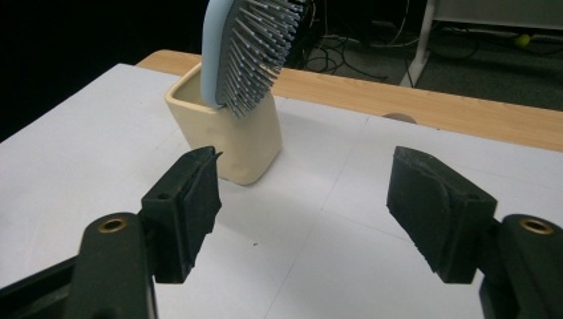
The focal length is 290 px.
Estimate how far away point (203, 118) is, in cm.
24.9
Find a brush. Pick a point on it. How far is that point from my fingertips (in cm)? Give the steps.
Where the fingertips would meet: at (303, 176), depth ≈ 11.2 cm
Brush: at (248, 25), depth ≈ 17.2 cm
Ahead = object depth - fingertip depth = 17.2 - 11.2 = 6.0 cm
Right of the fingertips ≈ -2.8 cm
Down from the fingertips ≈ -8.6 cm
Distance = sqrt(ahead^2 + right^2 + down^2) = sqrt(6.0^2 + (-2.8)^2 + (-8.6)^2) = 10.9 cm
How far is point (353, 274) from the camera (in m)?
0.237
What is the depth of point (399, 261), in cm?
23.8
